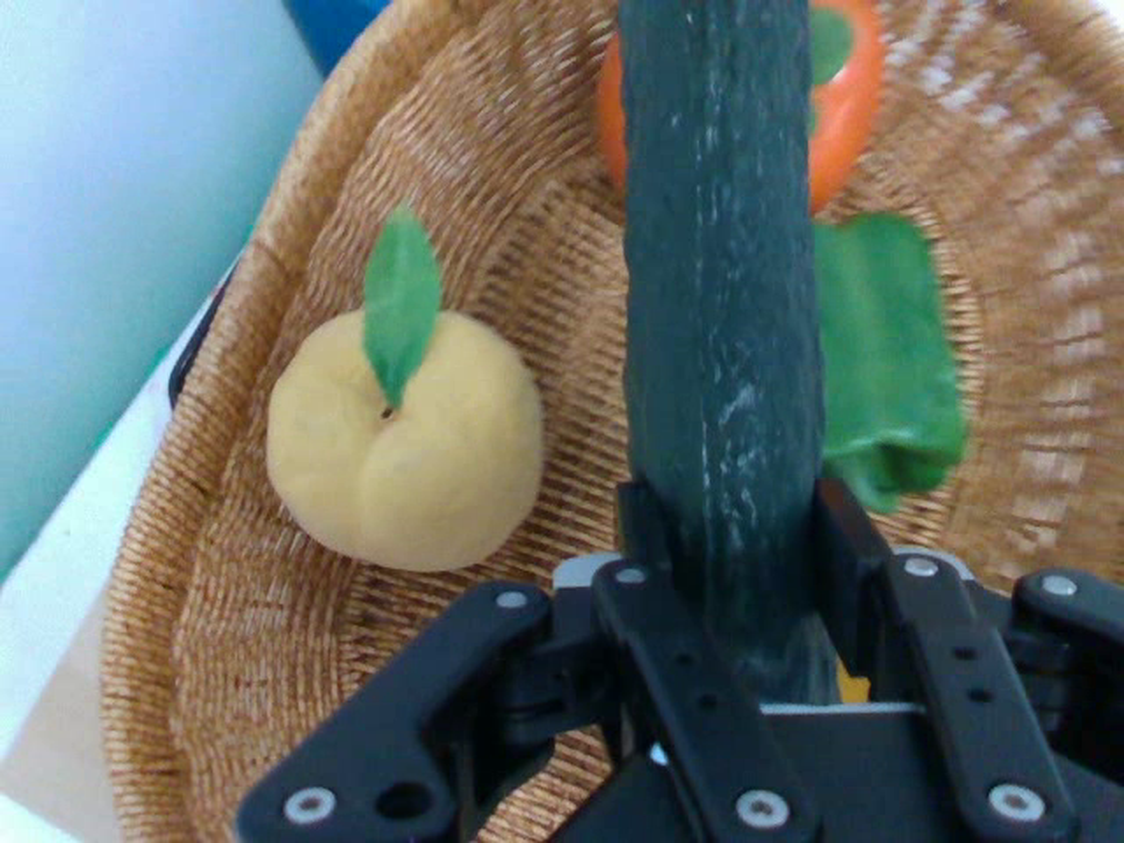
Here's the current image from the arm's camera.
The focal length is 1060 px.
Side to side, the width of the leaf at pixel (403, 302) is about 2 cm.
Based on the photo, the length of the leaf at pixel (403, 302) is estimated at 5 cm.
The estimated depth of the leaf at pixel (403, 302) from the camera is 29 cm.
